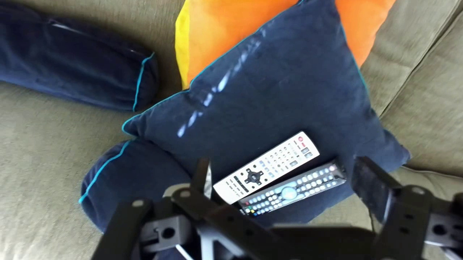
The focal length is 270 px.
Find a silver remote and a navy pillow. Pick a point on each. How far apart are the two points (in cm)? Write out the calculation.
Silver remote: at (294, 152), depth: about 42.5 cm
Navy pillow: at (66, 60), depth: about 55.1 cm
Difference in the image plane: about 48.0 cm
Depth difference = 55.1 - 42.5 = 12.6 cm
Straight-line distance = sqrt(difference in the image plane^2 + depth difference^2) = sqrt(48.0^2 + 12.6^2) = 49.6 cm
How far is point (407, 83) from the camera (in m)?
0.76
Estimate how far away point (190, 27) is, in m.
0.52
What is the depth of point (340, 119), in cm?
42.8
